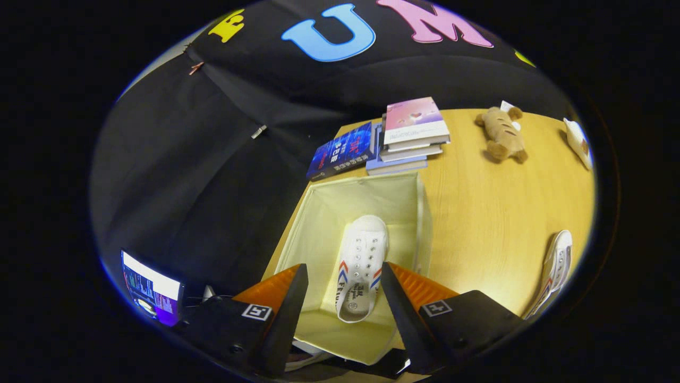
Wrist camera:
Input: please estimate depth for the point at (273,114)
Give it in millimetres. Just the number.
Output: 761
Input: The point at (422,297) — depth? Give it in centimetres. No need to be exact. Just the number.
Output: 8
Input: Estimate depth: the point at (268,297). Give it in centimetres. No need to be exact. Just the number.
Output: 8
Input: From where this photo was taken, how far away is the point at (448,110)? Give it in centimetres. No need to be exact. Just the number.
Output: 48
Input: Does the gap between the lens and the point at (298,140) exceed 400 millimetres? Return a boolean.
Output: true
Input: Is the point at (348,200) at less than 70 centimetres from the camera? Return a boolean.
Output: true
